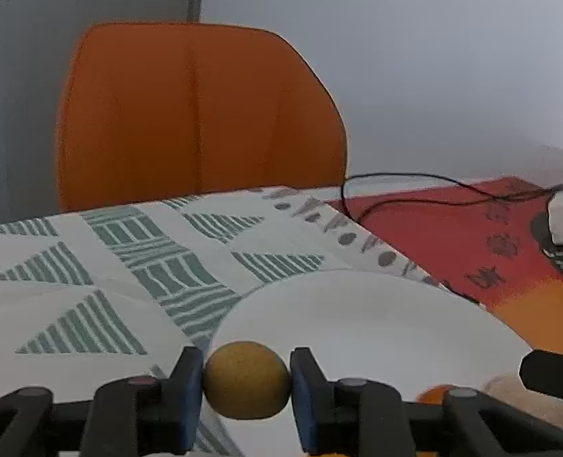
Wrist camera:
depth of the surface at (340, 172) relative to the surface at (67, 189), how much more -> 0.250 metres
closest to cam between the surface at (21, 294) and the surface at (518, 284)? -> the surface at (21, 294)
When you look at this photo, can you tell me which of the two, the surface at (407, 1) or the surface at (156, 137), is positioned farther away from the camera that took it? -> the surface at (407, 1)
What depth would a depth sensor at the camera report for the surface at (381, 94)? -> 1.078 metres
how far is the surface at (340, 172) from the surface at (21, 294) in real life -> 0.604 metres
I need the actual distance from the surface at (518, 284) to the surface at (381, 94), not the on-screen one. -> 0.710 metres
